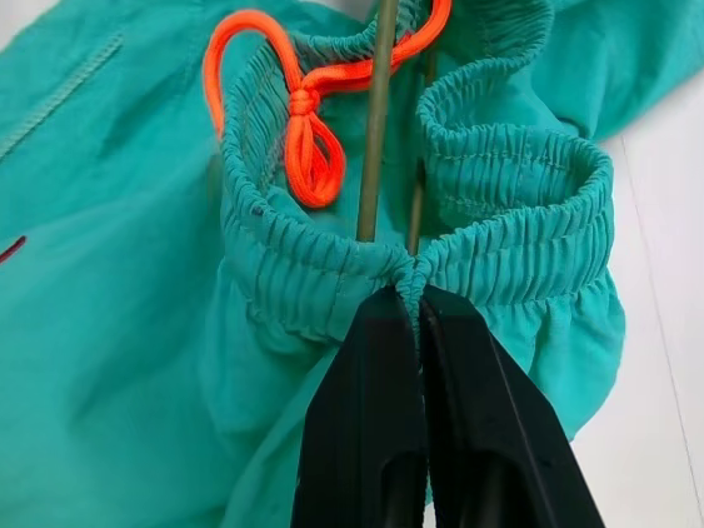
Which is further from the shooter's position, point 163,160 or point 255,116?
point 163,160

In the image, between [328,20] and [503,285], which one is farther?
[328,20]

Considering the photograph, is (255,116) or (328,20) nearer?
(255,116)

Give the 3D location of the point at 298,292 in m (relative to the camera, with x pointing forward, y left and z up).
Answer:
(0.102, 0.011, -0.006)

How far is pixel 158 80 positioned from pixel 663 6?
20.2 cm

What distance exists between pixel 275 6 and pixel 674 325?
0.25 metres

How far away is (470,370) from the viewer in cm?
6.9

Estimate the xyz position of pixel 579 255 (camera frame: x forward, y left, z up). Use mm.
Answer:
(112, -53, 2)

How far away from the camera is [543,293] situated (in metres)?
0.11

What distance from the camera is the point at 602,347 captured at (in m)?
0.12

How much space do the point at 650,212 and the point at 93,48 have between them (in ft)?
0.89

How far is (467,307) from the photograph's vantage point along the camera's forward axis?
0.09 m

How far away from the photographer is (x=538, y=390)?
2.70 inches

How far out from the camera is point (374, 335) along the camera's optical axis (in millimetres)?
76

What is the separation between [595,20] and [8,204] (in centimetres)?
22.4

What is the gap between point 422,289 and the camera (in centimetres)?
9.6

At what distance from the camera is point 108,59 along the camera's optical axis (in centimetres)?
17.1
